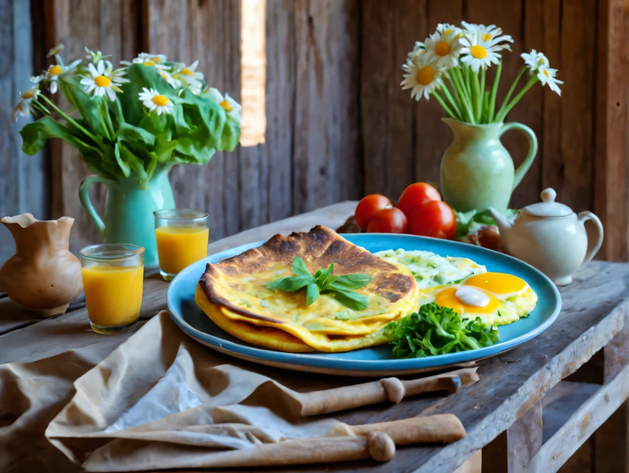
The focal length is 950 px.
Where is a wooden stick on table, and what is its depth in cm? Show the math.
Location: (379, 392)
Endpoints: (288, 407), (477, 375)
Size in the image = sqrt((477 - 288)^2 + (407 - 375)^2) = 192 px
Real size ≈ 13.6 cm
Depth = focal length * real size / size in the image = 950 * 13.6 / 192 = 67.3 cm
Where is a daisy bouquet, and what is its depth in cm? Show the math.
Location: (130, 113)
Endpoints: (19, 104), (240, 124)
Size in the image = sqrt((240 - 19)^2 + (124 - 104)^2) = 222 px
Real size ≈ 21.8 cm
Depth = focal length * real size / size in the image = 950 * 21.8 / 222 = 93.3 cm
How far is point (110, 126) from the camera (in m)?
0.918
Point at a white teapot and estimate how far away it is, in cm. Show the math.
Location: (550, 238)
Endpoints: (488, 209), (595, 253)
Size in the image = sqrt((595 - 488)^2 + (253 - 209)^2) = 116 px
Real size ≈ 11.2 cm
Depth = focal length * real size / size in the image = 950 * 11.2 / 116 = 91.7 cm
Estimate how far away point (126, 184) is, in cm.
95.3
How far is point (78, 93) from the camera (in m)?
0.910
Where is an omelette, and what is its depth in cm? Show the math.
Location: (291, 311)
Endpoints: (197, 293), (417, 295)
Size in the image = sqrt((417 - 197)^2 + (295 - 293)^2) = 220 px
Real size ≈ 18.1 cm
Depth = focal length * real size / size in the image = 950 * 18.1 / 220 = 78.2 cm
